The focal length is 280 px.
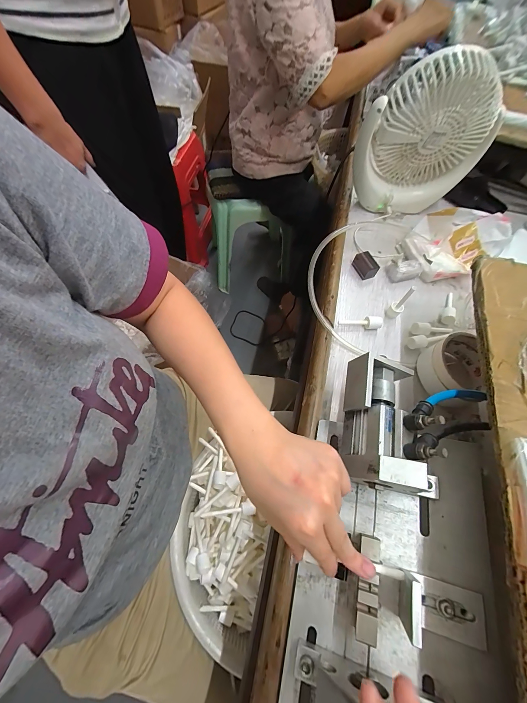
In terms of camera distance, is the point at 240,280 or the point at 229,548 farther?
the point at 240,280

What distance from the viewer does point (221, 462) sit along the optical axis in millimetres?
436

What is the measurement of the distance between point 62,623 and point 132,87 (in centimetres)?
84.9

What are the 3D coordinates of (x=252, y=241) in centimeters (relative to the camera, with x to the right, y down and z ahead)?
(-5.5, -57.6, 144.4)

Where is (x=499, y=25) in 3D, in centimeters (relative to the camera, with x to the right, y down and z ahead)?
(56.6, -78.3, 66.4)

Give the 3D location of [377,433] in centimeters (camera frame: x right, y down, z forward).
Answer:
(10.5, 7.6, 25.6)

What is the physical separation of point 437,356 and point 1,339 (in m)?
0.418

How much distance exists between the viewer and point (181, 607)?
15.27 inches

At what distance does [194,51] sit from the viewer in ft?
4.322

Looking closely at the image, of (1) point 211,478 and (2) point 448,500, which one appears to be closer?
(2) point 448,500

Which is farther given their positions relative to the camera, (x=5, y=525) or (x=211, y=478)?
(x=211, y=478)

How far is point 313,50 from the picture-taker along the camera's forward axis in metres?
0.544

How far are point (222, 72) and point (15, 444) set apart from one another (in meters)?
1.735

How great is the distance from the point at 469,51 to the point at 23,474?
639 mm

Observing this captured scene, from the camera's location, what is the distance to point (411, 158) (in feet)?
1.464

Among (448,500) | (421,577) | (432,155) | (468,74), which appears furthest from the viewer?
(432,155)

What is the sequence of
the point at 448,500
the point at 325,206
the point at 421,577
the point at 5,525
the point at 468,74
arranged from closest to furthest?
1. the point at 5,525
2. the point at 421,577
3. the point at 448,500
4. the point at 468,74
5. the point at 325,206

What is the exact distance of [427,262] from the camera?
0.438 metres

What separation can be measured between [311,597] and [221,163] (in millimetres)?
1170

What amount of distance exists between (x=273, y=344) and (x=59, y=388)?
3.281 ft

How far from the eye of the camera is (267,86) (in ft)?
2.145

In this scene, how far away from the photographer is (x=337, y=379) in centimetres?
37.4

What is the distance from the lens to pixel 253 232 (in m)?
1.458
